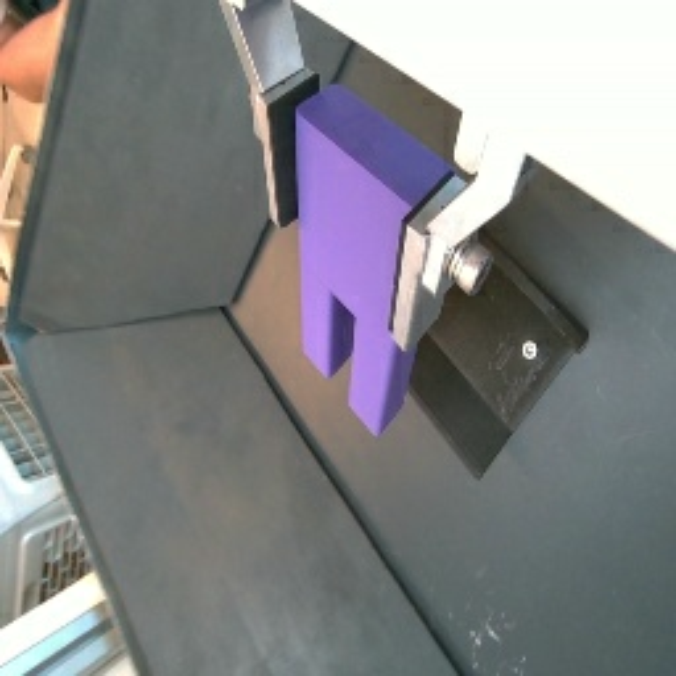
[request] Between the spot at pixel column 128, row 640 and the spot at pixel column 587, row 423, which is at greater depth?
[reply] spot at pixel column 128, row 640
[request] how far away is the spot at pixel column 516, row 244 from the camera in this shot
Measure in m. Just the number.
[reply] 0.310
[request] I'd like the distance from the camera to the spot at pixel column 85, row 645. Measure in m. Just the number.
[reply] 0.386
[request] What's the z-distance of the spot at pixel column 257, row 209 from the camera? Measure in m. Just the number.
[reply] 0.425
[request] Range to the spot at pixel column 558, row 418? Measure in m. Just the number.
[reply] 0.302
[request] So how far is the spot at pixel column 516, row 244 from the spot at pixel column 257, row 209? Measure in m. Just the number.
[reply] 0.249
